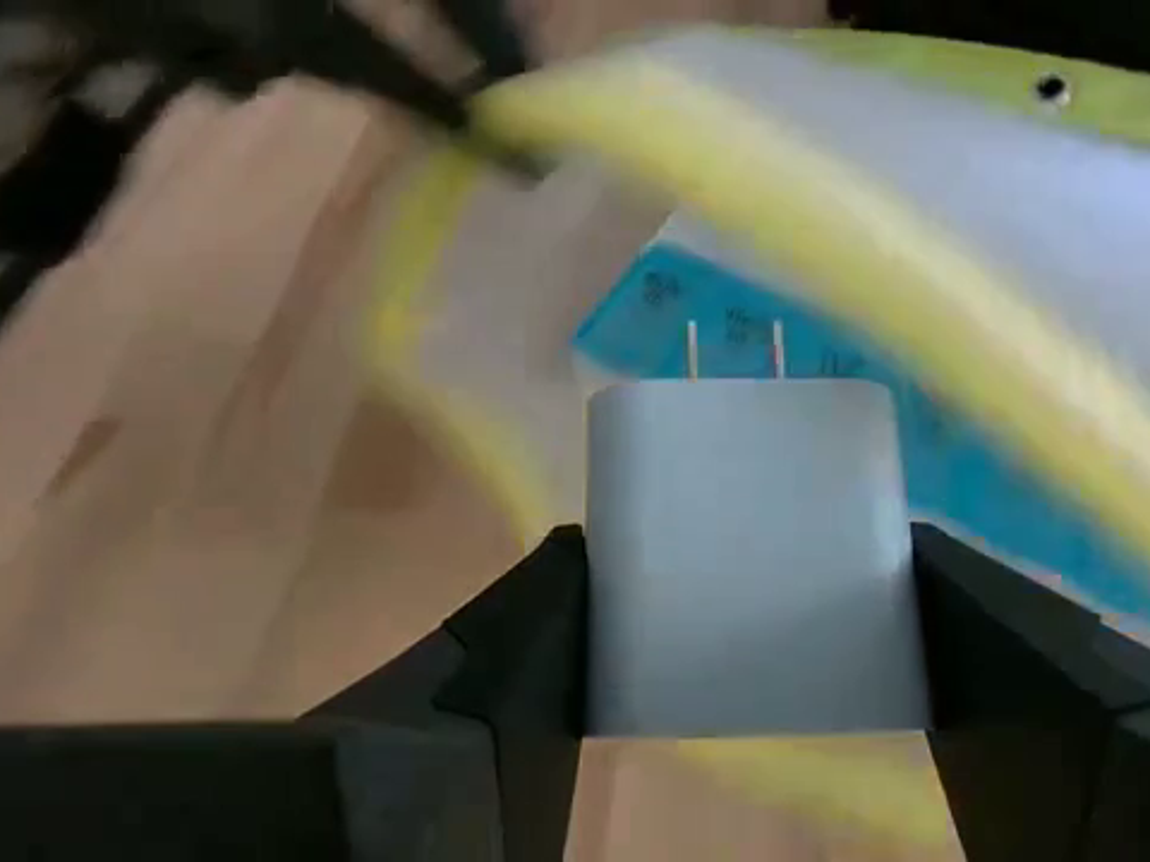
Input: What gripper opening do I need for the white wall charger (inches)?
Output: 1.4
